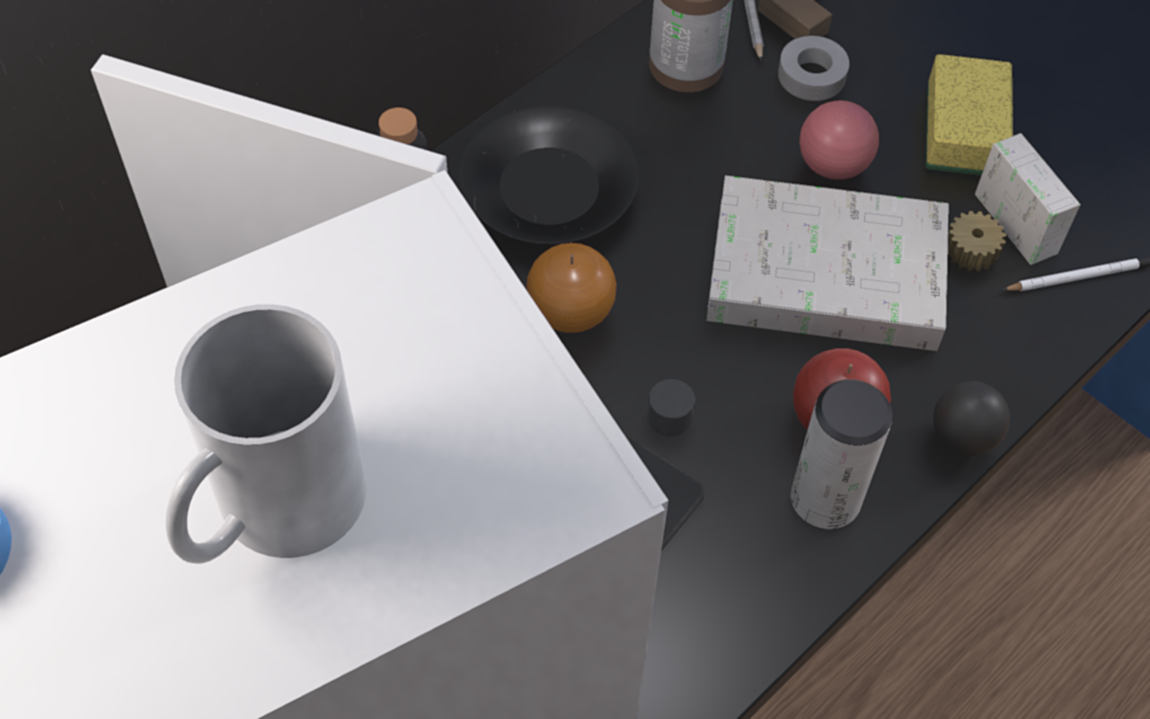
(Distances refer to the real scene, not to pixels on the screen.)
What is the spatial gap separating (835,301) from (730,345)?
9.0 cm

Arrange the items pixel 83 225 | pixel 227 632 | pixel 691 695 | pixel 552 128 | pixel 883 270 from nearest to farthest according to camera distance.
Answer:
pixel 227 632, pixel 691 695, pixel 883 270, pixel 552 128, pixel 83 225

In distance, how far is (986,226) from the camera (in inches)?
50.71

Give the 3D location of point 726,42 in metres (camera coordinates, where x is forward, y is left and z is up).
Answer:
(1.375, -0.135, 0.282)

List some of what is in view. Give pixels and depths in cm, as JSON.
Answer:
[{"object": "book", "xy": [831, 263], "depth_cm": 125.2}, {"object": "box", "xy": [1026, 199], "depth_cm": 126.3}]

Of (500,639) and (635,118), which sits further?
(635,118)

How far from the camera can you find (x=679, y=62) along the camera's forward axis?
1365 mm

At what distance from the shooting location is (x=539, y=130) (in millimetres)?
1352

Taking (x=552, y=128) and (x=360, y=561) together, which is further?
(x=552, y=128)

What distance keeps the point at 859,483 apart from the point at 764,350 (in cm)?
18.1

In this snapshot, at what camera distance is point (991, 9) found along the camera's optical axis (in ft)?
4.782

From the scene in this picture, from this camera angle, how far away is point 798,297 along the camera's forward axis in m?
1.233

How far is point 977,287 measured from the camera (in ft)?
4.202

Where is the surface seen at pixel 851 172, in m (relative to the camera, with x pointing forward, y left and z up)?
(1.307, -0.234, 0.159)

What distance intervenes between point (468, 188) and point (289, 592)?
60.7 centimetres

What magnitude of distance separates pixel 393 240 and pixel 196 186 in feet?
0.664

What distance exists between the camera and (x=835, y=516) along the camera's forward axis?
3.721 ft

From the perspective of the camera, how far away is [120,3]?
4.457ft
